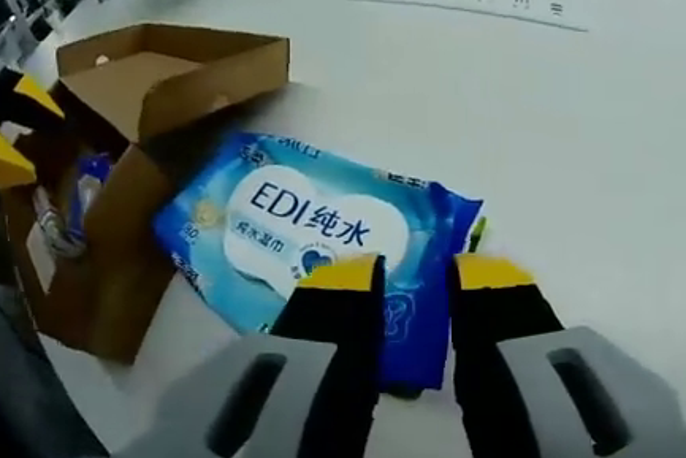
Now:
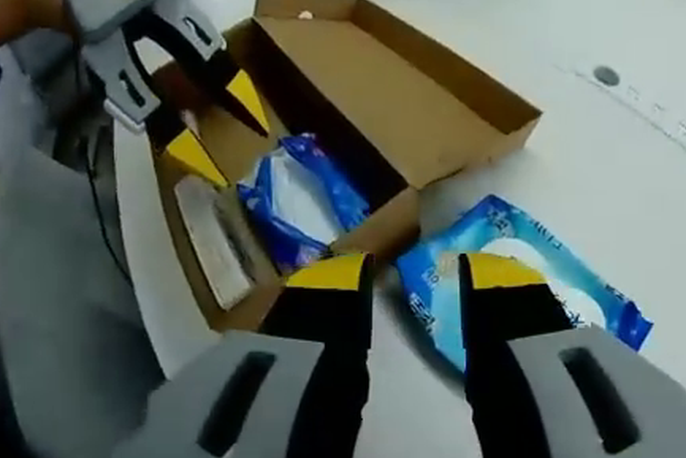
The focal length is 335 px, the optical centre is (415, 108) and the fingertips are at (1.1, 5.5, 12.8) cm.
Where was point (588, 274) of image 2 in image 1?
[361, 171]
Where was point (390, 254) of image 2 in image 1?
[146, 222]
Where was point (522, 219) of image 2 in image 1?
[271, 142]
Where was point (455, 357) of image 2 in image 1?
[226, 309]
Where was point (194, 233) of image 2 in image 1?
[35, 263]
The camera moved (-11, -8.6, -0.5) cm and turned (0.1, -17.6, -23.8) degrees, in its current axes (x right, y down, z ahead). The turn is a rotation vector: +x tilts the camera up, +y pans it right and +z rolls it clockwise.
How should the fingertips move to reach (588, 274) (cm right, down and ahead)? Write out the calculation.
In image 1: (361, 171)
Lens distortion: too large to triangulate
Depth by eye ≈ 19.3 cm
Right of the camera ≈ 12.3 cm
Down from the camera ≈ 11.9 cm
From the fingertips = (right, down, depth) − fingertips = (12.3, 11.9, 19.3) − (1.1, 5.5, 12.8) = (11.2, 6.4, 6.5) cm
Is that point where the fingertips would close? no
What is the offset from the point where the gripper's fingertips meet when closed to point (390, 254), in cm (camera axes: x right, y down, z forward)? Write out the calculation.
In image 1: (146, 222)
Lens distortion: too large to triangulate
Depth by eye ≈ 22.4 cm
Right of the camera ≈ -1.8 cm
Down from the camera ≈ 10.5 cm
From the fingertips = (right, down, depth) − fingertips = (-1.8, 10.5, 22.4) − (1.1, 5.5, 12.8) = (-2.9, 5.0, 9.6) cm
Is that point where the fingertips would close? no
